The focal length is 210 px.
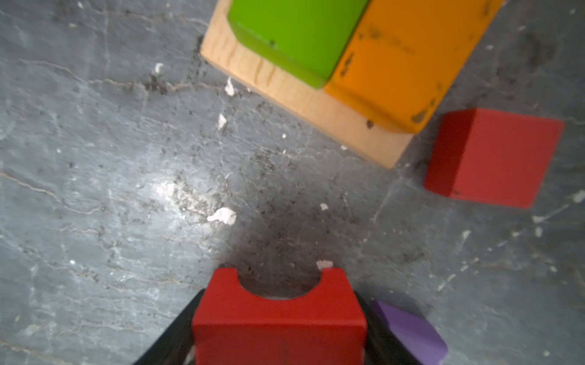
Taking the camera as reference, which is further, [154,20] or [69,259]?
[69,259]

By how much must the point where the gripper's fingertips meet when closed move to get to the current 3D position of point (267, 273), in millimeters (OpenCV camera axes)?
(-5, -10, 5)

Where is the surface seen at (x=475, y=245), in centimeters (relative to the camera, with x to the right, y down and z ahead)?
(9.0, 2.6, 9.4)

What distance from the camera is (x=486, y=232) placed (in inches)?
3.64

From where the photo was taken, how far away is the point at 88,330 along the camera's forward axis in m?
0.109

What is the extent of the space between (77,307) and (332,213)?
0.449ft

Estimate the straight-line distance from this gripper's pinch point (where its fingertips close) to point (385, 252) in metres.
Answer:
0.054

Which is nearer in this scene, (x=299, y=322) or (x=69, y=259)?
(x=299, y=322)

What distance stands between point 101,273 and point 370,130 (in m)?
0.136

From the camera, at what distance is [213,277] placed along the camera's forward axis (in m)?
0.090

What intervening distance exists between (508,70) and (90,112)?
0.165 meters

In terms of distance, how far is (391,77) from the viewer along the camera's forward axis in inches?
2.10

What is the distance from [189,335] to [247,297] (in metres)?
0.022

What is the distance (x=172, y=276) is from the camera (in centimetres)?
10.0

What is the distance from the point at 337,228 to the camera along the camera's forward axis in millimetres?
93

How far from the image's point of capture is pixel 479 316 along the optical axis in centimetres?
10.2

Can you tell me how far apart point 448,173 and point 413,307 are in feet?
0.219

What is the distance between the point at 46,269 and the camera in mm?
101

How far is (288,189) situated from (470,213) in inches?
3.21

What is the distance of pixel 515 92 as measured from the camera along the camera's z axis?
0.261 ft

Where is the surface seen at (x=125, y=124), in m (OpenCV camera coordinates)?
(-0.064, -0.023, 0.085)

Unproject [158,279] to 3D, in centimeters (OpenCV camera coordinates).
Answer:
(-5.9, 4.4, 10.1)

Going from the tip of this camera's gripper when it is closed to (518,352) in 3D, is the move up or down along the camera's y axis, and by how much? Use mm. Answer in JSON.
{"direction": "down", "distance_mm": 31}

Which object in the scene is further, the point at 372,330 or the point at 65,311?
the point at 65,311

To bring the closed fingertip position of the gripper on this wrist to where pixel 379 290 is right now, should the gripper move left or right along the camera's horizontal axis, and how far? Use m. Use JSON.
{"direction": "right", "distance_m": 0.050}
